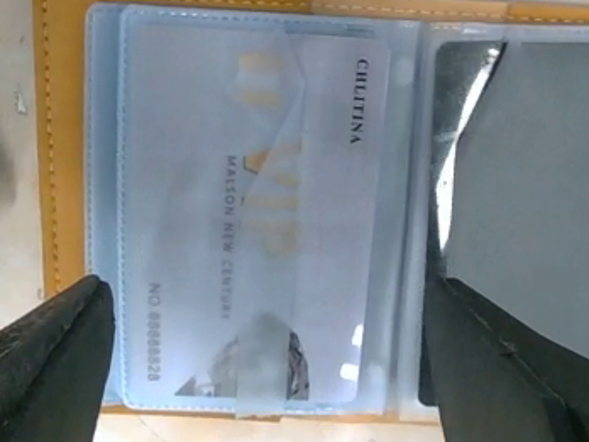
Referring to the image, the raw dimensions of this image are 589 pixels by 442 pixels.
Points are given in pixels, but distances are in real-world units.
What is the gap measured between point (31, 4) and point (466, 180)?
105 mm

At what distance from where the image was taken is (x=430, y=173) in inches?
6.57

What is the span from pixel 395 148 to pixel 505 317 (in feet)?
0.192

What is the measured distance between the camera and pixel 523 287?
17.8 cm

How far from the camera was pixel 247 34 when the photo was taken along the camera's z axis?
158 millimetres

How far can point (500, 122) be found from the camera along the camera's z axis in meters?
0.165

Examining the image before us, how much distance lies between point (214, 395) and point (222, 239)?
0.039 meters

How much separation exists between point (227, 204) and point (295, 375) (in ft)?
0.145

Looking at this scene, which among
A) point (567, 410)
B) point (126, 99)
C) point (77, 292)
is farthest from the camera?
point (126, 99)

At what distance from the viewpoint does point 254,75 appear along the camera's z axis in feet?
0.528

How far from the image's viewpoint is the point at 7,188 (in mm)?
169

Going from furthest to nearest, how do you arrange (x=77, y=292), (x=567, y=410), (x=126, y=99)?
(x=126, y=99) → (x=77, y=292) → (x=567, y=410)

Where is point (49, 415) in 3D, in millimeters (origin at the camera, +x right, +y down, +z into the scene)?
(-36, 29, 109)

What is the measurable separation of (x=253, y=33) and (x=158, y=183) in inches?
1.56

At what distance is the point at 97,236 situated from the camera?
16.8 centimetres

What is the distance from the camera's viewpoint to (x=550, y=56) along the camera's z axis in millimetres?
162

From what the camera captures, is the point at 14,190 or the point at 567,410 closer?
the point at 567,410

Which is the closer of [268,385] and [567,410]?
[567,410]

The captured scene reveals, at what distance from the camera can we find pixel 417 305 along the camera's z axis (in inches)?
6.80

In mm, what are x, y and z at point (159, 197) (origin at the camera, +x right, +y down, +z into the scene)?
(-30, -5, 165)

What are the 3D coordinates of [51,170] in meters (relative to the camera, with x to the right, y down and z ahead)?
(-0.056, -0.012, 0.167)

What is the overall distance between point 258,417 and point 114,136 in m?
0.078
